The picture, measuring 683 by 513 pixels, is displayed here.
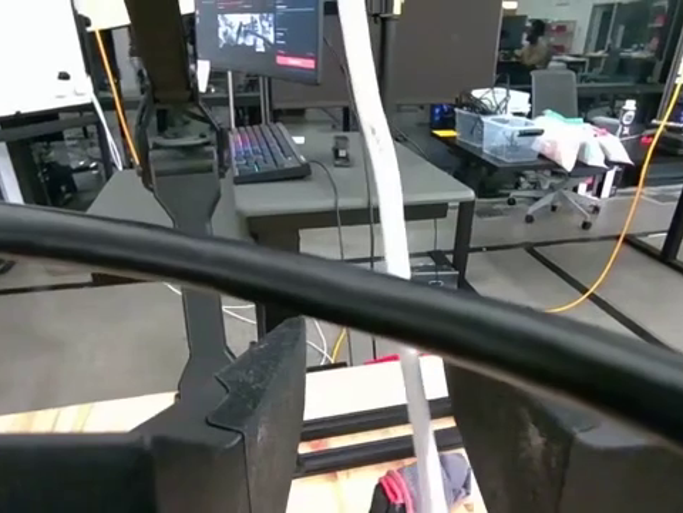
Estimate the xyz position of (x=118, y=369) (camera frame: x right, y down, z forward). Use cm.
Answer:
(-91.5, 46.5, 186.2)

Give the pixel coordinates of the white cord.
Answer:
(380, 161)

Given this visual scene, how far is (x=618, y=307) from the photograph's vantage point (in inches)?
93.62

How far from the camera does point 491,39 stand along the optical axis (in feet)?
9.82

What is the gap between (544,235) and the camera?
10.524ft

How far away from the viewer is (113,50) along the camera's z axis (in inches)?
109.47

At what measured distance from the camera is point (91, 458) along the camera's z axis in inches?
1.35

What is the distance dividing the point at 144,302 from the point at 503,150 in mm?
1887

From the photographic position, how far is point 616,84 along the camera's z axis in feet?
11.60

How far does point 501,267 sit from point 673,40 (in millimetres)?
2426

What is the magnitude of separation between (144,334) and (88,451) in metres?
2.26

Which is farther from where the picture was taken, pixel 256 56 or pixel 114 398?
pixel 114 398

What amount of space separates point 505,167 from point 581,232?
1622 mm

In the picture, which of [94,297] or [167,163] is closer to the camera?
[167,163]

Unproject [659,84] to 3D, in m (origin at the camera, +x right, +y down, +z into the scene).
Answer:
(2.527, -1.363, 3.653)

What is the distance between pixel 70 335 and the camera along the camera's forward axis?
2.07 m

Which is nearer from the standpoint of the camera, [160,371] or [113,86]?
[160,371]

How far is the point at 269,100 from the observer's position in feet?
10.11
